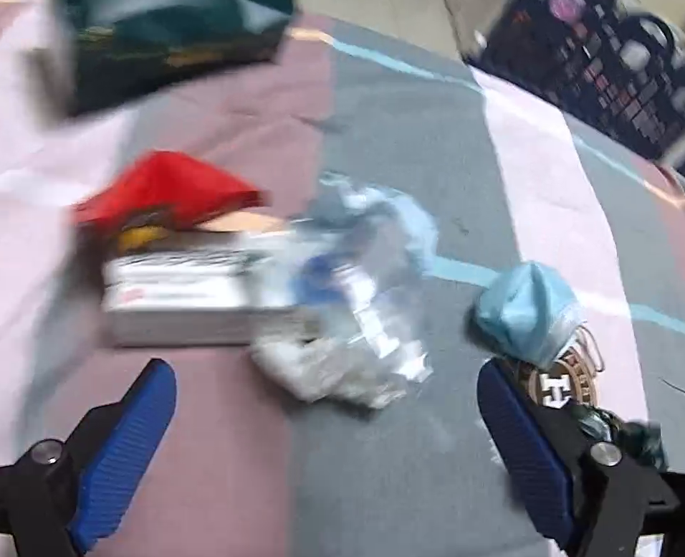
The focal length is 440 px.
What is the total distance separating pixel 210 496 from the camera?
0.16 metres

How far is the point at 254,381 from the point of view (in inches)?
7.58

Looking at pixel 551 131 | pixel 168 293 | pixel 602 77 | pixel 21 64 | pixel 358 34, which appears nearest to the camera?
pixel 168 293

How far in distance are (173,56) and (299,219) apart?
124mm

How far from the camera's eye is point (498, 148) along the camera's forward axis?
0.35 m

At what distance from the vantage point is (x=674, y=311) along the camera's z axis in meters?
0.36

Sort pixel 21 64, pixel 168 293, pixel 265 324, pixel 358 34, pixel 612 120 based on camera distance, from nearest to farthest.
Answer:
pixel 168 293 → pixel 265 324 → pixel 21 64 → pixel 358 34 → pixel 612 120

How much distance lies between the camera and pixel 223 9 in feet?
0.73

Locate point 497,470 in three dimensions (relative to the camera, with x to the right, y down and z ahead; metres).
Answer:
(0.085, 0.106, 0.215)

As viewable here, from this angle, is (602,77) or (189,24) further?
(602,77)

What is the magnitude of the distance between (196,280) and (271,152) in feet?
0.35

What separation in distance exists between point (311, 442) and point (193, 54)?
0.737ft

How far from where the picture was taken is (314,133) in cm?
27.3

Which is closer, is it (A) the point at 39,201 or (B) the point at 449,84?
(A) the point at 39,201

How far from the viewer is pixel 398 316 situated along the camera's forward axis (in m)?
0.20

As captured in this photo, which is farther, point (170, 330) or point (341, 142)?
point (341, 142)

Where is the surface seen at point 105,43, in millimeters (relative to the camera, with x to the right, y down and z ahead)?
(-125, -122, 184)

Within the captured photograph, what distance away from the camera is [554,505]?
71mm

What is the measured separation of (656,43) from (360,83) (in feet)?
5.22

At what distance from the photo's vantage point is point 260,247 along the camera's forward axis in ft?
0.65

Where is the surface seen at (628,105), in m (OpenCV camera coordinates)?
(1.191, -0.683, 1.436)

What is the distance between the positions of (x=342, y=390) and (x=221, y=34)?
214 mm

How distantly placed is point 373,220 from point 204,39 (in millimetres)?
150
